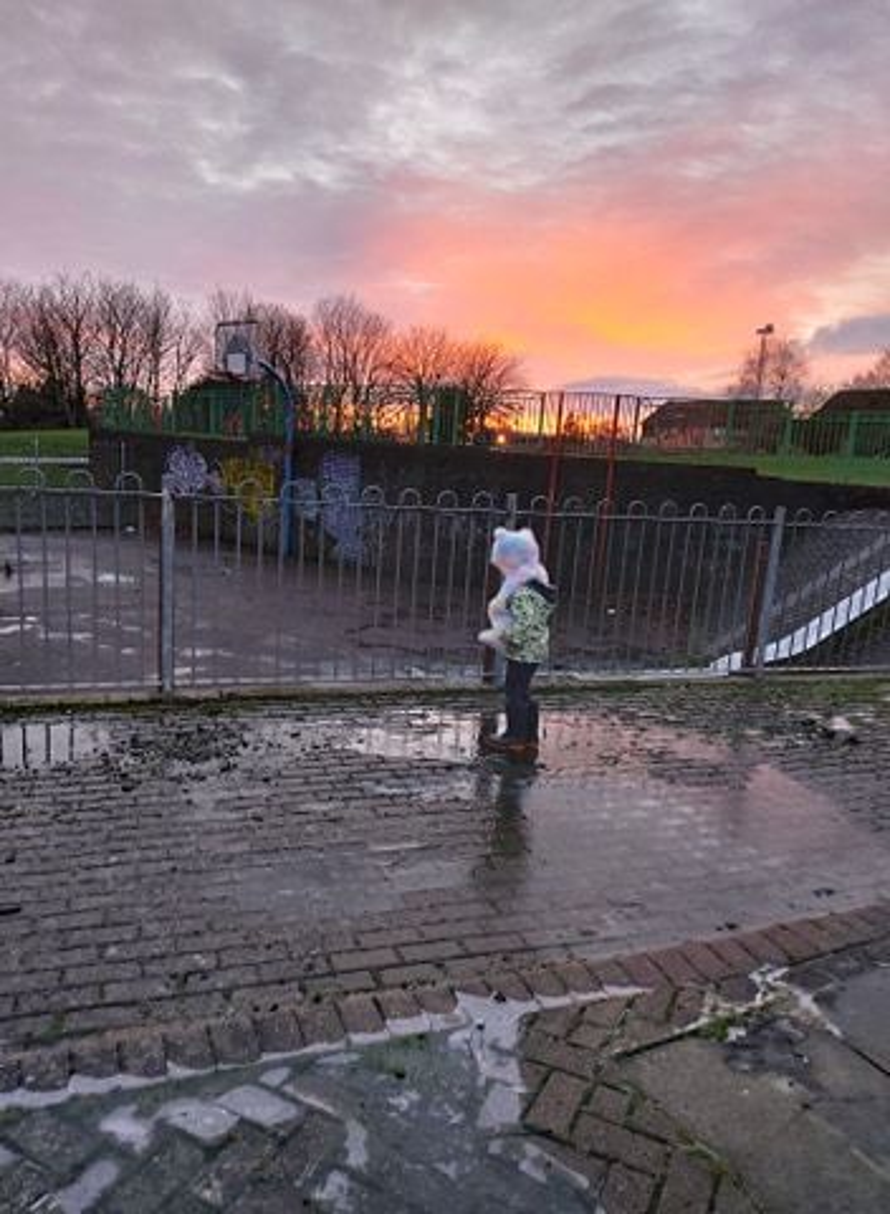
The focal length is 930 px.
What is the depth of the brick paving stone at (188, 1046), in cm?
305.1
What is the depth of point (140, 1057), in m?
3.002
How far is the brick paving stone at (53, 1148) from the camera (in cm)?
260.9
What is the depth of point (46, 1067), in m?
2.910
